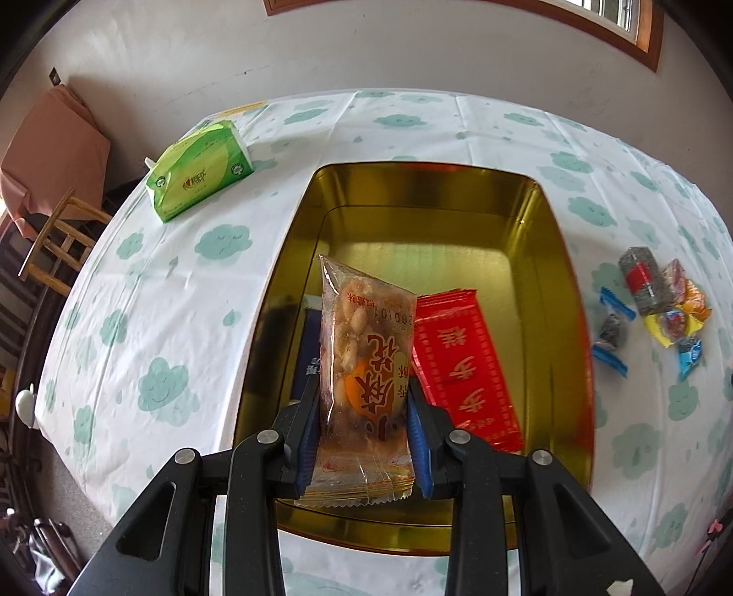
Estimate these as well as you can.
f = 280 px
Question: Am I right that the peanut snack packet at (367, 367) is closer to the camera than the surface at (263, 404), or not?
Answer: yes

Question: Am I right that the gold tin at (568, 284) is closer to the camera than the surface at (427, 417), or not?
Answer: no

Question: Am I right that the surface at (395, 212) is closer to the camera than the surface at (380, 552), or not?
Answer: no

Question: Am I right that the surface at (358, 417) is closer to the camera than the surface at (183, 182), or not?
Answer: yes

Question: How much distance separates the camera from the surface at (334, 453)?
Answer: roughly 3.8 inches

